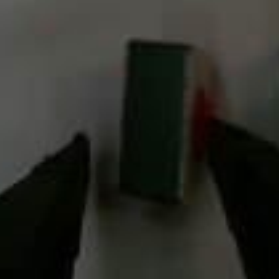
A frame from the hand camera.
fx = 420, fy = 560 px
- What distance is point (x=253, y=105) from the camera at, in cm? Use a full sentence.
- Along the camera's viewing axis, point (x=253, y=105) is 16.2 cm out.
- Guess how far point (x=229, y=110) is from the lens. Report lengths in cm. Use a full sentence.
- The camera sees point (x=229, y=110) at a depth of 16.3 cm.
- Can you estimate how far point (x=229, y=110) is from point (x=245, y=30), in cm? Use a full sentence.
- Taking depth into account, point (x=245, y=30) and point (x=229, y=110) are 2.4 cm apart.
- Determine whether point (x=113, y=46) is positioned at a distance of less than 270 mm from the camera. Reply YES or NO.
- YES
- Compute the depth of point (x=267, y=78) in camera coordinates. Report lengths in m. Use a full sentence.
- The camera sees point (x=267, y=78) at a depth of 0.161 m.
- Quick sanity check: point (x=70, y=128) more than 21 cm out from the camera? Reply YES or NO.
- NO
